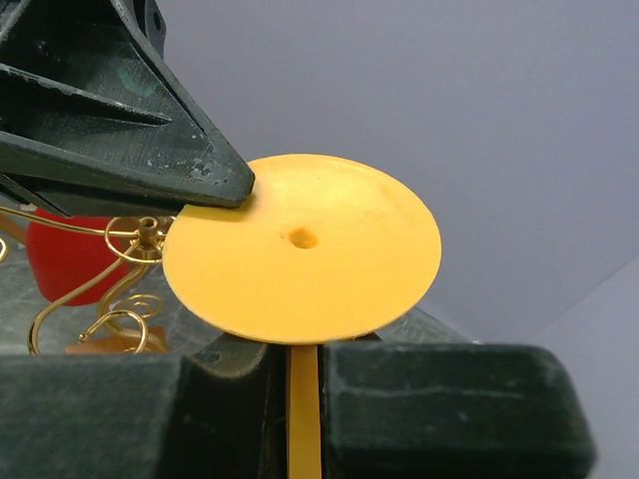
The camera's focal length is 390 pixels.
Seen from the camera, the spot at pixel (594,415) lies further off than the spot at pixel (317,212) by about 16 in.
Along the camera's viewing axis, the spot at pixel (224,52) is 25 in out.
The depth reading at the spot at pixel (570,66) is 19 in.
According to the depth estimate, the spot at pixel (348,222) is 5 in from the camera.
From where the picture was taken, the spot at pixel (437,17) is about 20 in away.
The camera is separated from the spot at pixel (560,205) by 23 in.
